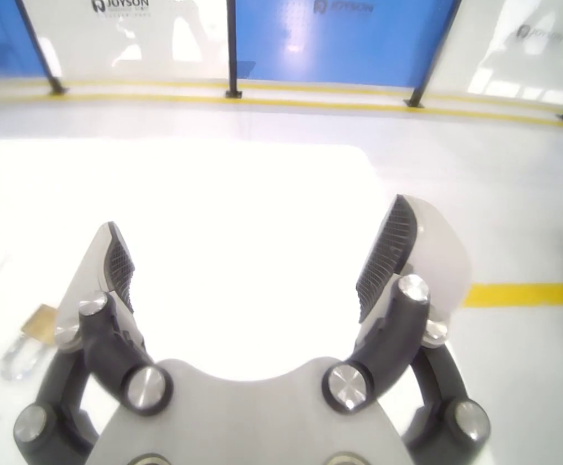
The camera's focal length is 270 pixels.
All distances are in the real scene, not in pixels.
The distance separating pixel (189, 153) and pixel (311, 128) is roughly 1.49 m.
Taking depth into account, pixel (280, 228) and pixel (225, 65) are 1.97 m apart.
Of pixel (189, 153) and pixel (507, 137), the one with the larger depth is pixel (507, 137).
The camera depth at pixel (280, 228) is 0.38 m.
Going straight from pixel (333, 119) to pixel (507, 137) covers 1.29 m.
